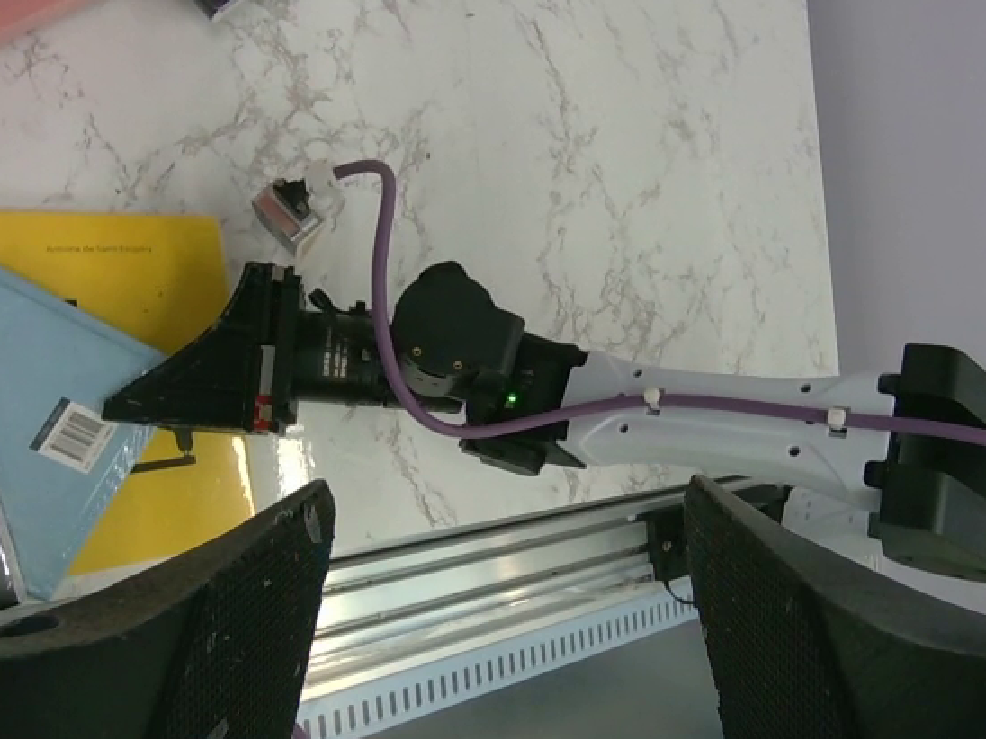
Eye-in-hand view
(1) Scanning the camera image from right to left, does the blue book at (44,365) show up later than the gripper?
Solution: yes
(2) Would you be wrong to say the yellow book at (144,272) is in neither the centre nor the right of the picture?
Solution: no
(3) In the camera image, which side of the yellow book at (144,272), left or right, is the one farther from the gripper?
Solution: left
